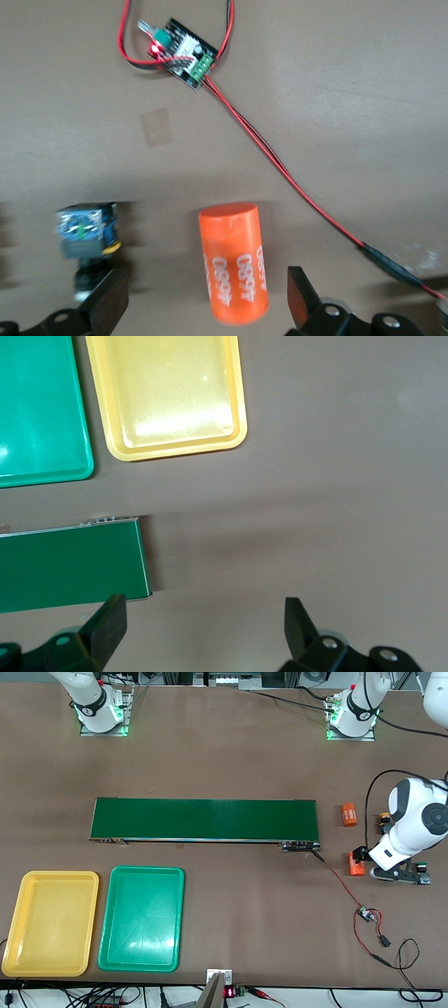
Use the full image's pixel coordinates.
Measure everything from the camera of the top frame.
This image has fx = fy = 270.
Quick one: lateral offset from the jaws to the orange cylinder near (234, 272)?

1.6 cm to the right

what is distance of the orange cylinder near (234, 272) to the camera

18.9 cm

